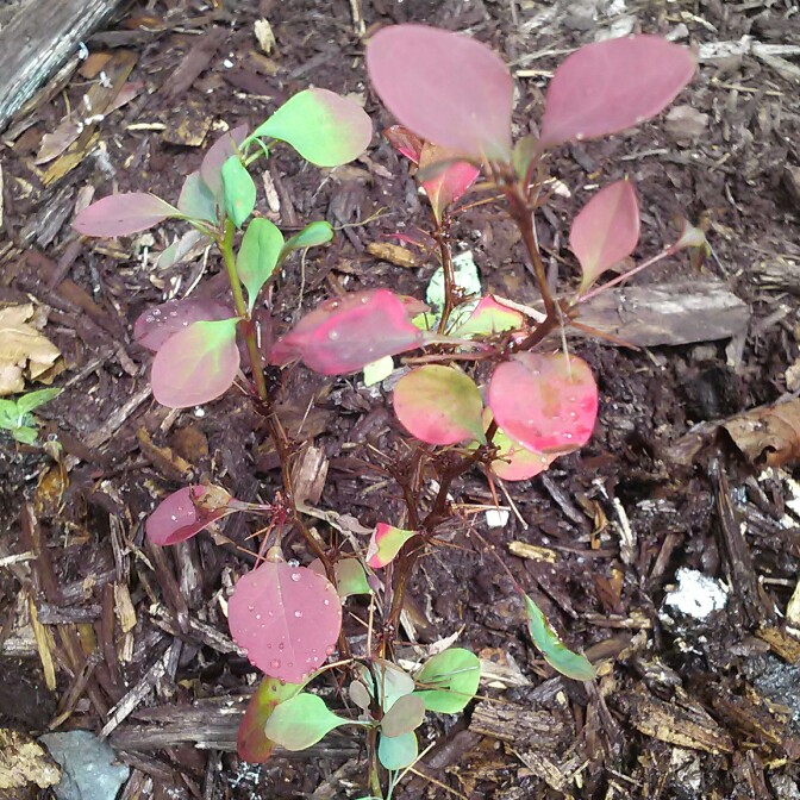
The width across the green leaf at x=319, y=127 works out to 16 mm.
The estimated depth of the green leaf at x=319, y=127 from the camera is 230 mm.
